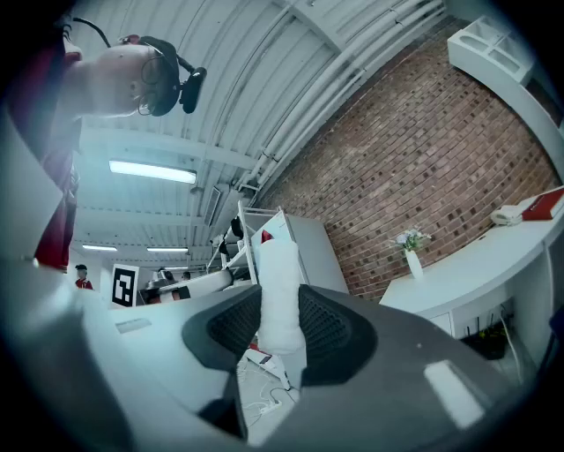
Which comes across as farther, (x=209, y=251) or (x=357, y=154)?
(x=209, y=251)

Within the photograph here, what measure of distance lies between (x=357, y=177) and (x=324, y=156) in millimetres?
500

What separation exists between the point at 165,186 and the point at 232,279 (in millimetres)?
2781

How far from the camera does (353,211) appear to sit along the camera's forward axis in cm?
114.8

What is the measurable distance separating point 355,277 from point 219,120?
234.0 centimetres

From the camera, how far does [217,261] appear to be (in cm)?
323.4

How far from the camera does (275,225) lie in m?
1.030

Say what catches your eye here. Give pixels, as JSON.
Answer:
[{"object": "roll", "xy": [280, 296]}]

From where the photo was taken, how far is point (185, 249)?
3.578 meters

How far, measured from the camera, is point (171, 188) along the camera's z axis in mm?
2017

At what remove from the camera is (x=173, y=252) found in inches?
138.28

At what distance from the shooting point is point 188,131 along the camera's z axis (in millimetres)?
1337

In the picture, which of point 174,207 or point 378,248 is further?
point 174,207

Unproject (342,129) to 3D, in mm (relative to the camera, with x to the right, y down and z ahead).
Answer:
(673, -1035, 1229)

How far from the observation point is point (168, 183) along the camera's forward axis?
1900 mm

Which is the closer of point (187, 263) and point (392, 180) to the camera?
point (392, 180)

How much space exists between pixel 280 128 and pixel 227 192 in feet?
4.648

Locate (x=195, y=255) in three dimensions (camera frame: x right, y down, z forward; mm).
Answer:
(-3040, 1157, 4148)
